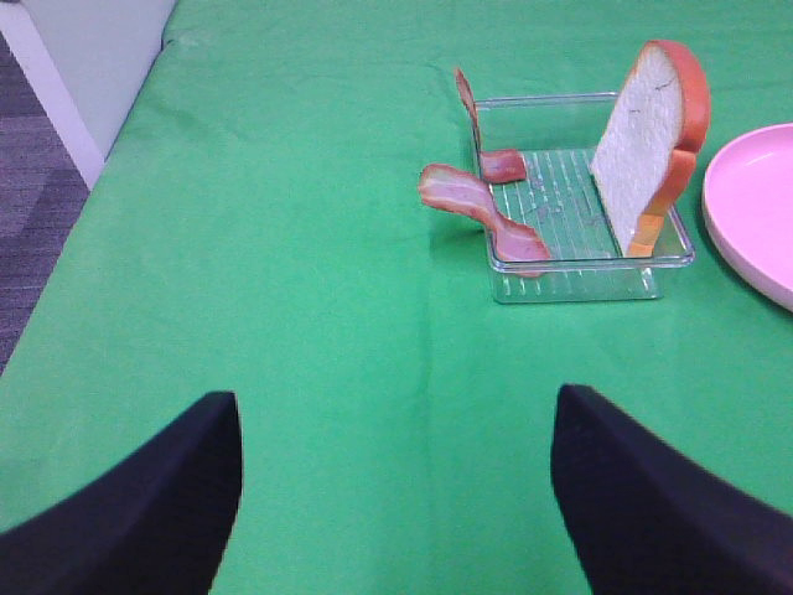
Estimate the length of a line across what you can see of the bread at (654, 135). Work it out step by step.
Actual size ≈ 13.6 cm
Edge pixels: (614, 233), (690, 52)
Size in pixels = √((690 − 614)² + (233 − 52)²) = 196 px
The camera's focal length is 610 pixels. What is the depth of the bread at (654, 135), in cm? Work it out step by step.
Depth = focal length × actual size / size in pixels = 610 × 13.6 / 196 = 42.3 cm
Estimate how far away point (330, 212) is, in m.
0.510
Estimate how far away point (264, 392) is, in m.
0.401
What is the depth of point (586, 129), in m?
0.539
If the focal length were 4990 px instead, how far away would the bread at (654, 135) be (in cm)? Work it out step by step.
Depth = focal length × actual size / size in pixels = 4990 × 13.6 / 196 = 346.2 cm
